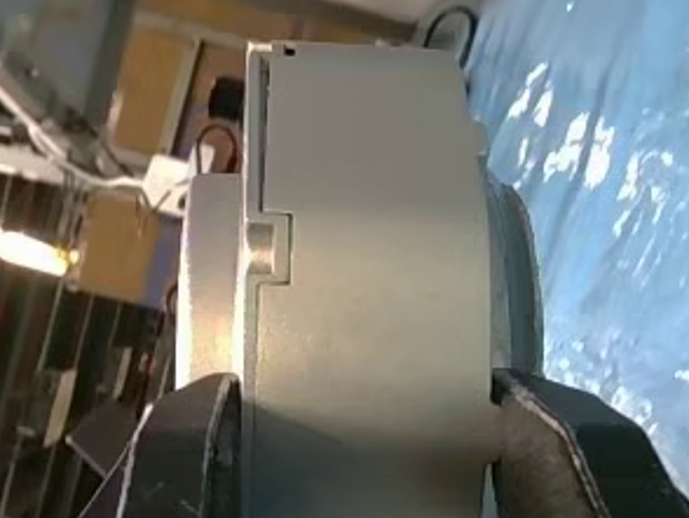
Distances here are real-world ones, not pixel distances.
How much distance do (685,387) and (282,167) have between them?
8.95 inches

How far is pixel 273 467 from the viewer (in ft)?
0.31

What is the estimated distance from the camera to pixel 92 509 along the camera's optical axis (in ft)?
0.23

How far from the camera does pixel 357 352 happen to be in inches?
3.76

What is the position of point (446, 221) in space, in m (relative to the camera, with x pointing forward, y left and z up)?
(0.101, -0.011, 0.004)

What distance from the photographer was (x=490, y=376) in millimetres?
96

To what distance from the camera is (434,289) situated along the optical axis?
9.7 cm

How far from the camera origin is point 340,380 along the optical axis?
95 millimetres

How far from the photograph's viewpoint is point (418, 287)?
0.10m

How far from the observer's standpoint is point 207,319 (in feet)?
0.37

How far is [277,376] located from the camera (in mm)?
95

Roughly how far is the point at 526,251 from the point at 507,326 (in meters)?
0.01

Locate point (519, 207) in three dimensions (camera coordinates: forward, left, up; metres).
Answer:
(0.121, -0.022, 0.006)

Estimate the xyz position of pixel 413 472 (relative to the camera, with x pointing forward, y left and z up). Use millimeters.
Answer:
(96, -7, -22)

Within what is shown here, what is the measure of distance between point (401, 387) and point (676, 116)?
31.8 centimetres

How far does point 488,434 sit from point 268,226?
32 mm

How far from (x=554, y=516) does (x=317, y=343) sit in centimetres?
2.9
